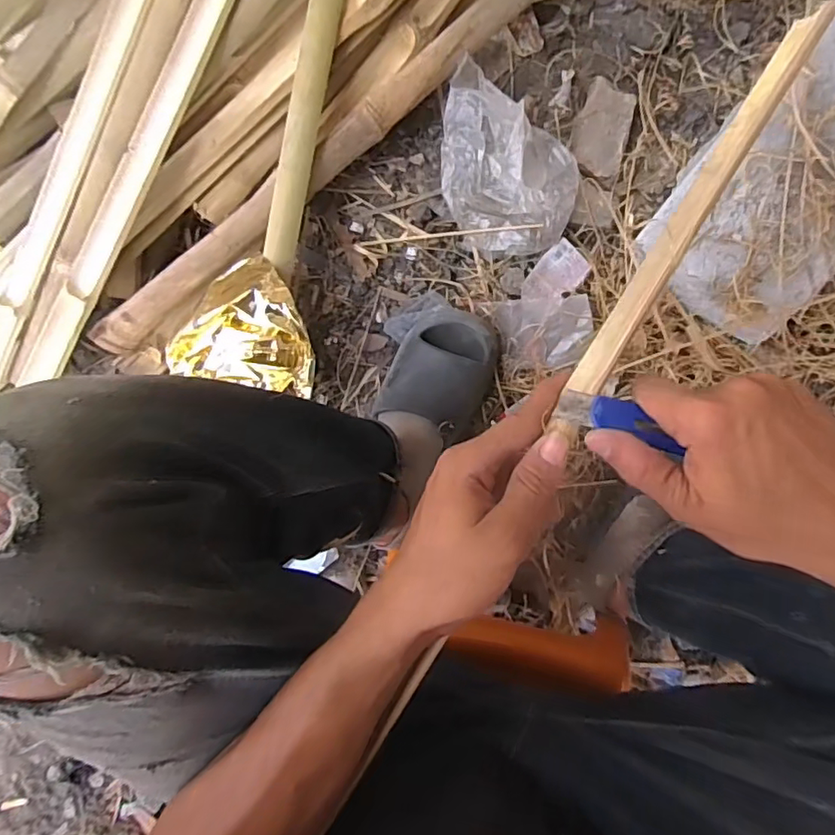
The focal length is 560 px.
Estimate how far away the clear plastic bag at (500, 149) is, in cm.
67.6
